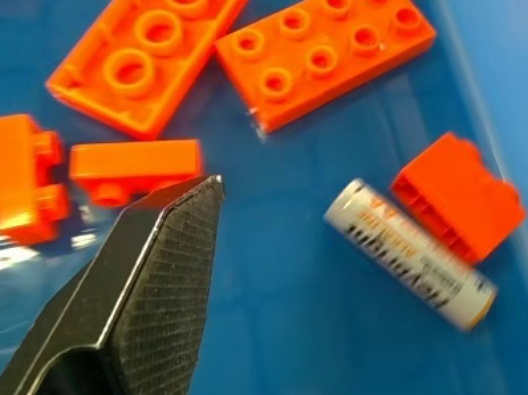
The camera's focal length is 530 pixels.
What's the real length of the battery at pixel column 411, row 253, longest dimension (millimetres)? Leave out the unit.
49

